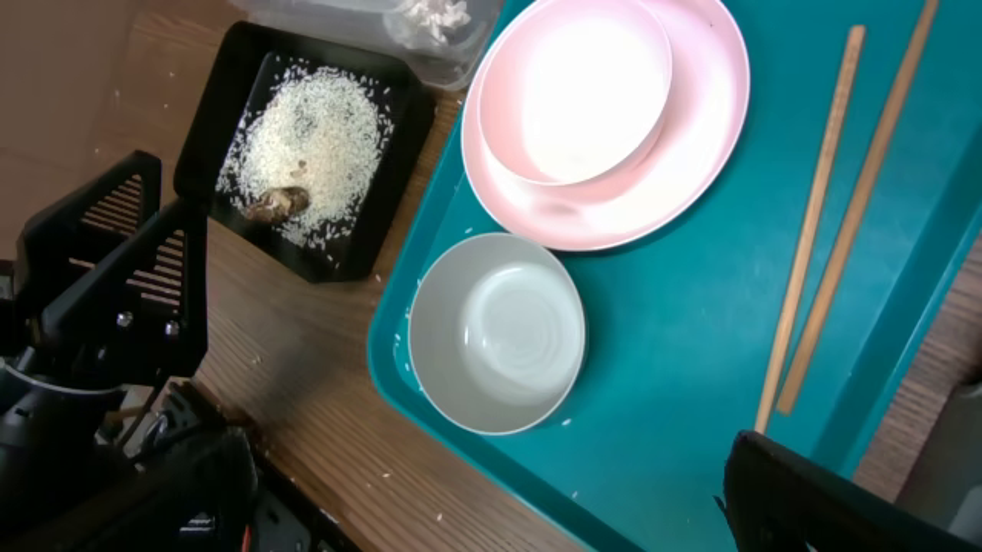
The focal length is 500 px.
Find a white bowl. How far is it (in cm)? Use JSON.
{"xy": [496, 316], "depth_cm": 34.7}
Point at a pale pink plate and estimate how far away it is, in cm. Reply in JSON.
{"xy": [588, 216], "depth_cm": 31.6}
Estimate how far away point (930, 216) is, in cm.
24.1
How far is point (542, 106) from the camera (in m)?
0.337
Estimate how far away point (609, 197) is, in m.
0.310
